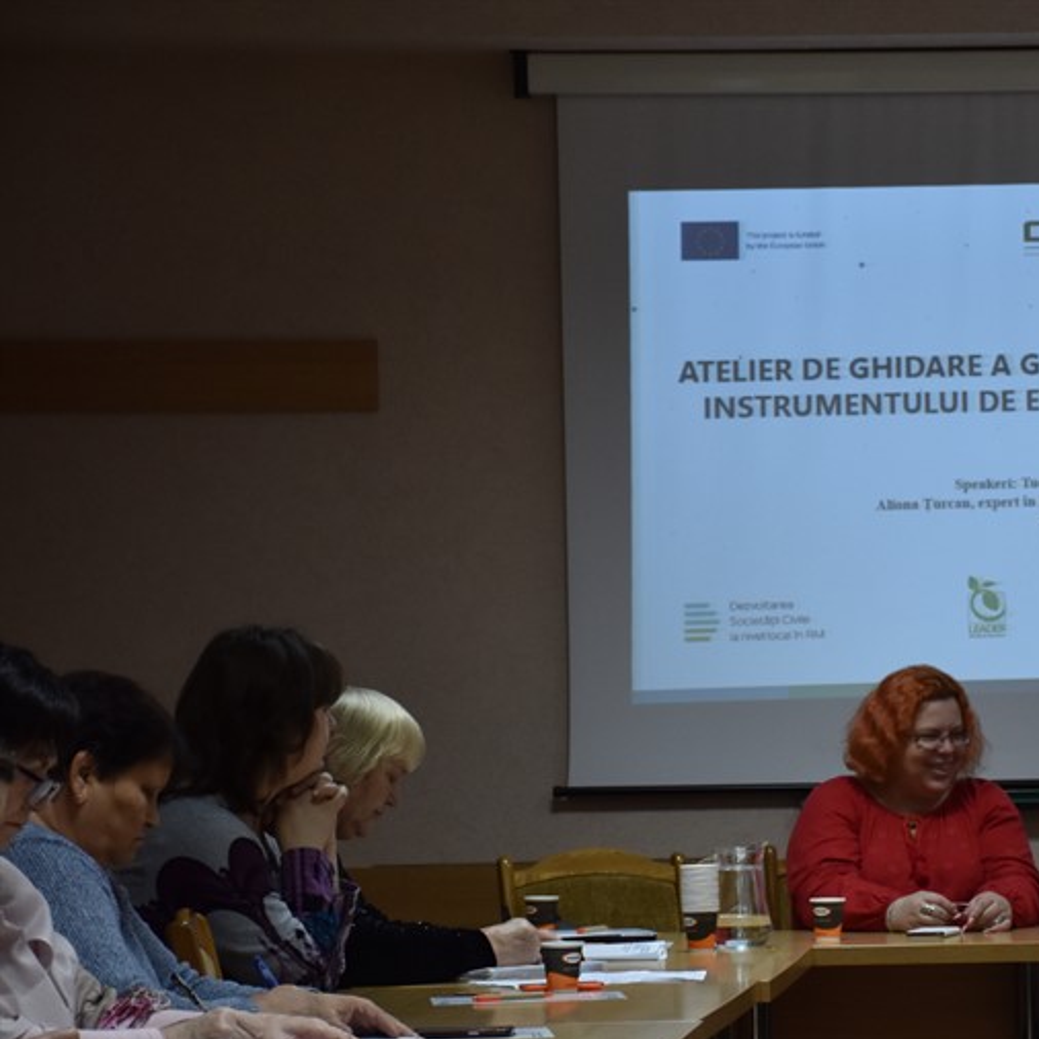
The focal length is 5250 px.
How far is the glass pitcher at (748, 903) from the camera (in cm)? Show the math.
Edge pixels: (739, 844), (746, 949)
Actual size ≈ 19.6 cm
Size in the image = √((746 − 739)² + (949 − 844)²) = 105 px
Depth = focal length × actual size / size in the image = 5250 × 19.6 / 105 = 980.0 cm
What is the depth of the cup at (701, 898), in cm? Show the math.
Edge pixels: (698, 859), (698, 949)
Actual size ≈ 16.7 cm
Size in the image = 949 − 859 = 90 px
Depth = focal length × actual size / size in the image = 5250 × 16.7 / 90 = 974.2 cm
